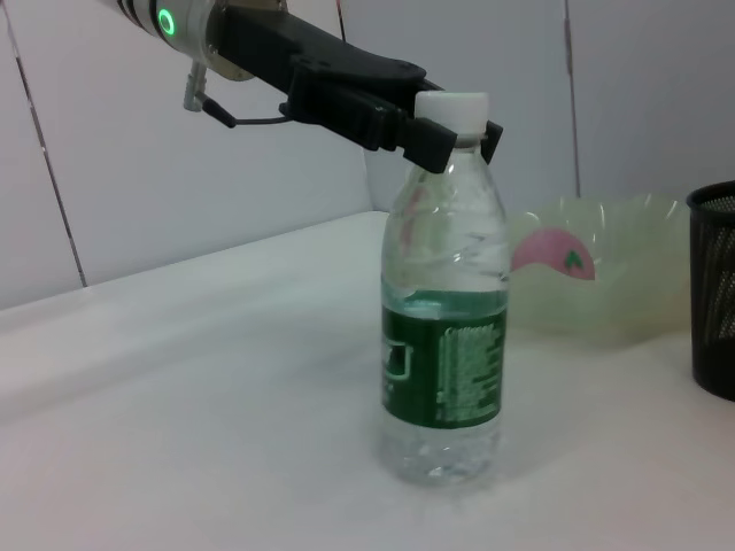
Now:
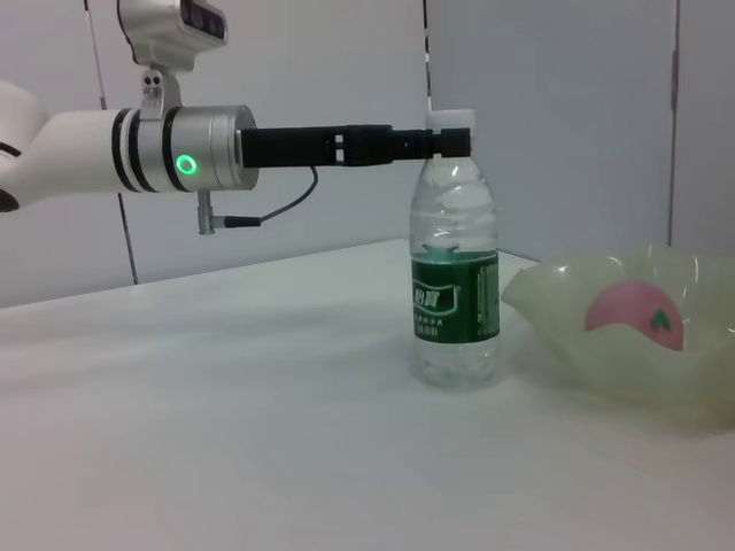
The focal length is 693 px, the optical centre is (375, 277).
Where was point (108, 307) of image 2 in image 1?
[61, 308]
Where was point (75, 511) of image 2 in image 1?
[70, 481]
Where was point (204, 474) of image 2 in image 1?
[185, 436]
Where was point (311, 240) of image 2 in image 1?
[252, 227]
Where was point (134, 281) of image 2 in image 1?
[82, 282]
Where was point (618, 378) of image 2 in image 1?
[541, 312]
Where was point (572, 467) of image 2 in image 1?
[507, 389]
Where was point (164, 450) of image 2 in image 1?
[143, 422]
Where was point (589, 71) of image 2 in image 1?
[494, 45]
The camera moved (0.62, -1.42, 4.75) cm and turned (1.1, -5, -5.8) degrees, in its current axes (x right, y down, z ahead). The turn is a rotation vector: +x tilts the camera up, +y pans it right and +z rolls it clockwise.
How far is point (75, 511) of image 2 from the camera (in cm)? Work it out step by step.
In image 1: (70, 481)
Lens distortion: small
Corrected for the turn = (70, 481) rotated by (-1.1, 5, 5.8) degrees = (119, 460)
Parallax in y = 460 - 511 = -51 px
Pixels from centre = 460 - 277 = 183 px
Depth = (focal length × move down - pixels from centre × move ahead) / parallax = (693 × (-1.42) - 183 × 4.75) / (-51) = (-984.06 - 869.25) / (-51) = -1853.31 / (-51) = 36.3 cm
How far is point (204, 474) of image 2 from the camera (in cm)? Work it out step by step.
In image 1: (185, 436)
Lens distortion: small
Corrected for the turn = (185, 436) rotated by (-1.1, 5, 5.8) degrees = (233, 430)
Parallax in y = 430 - 474 = -44 px
Pixels from centre = 430 - 277 = 153 px
Depth = (focal length × move down - pixels from centre × move ahead) / parallax = (693 × (-1.42) - 153 × 4.75) / (-44) = (-984.06 - 726.75) / (-44) = -1710.81 / (-44) = 38.9 cm
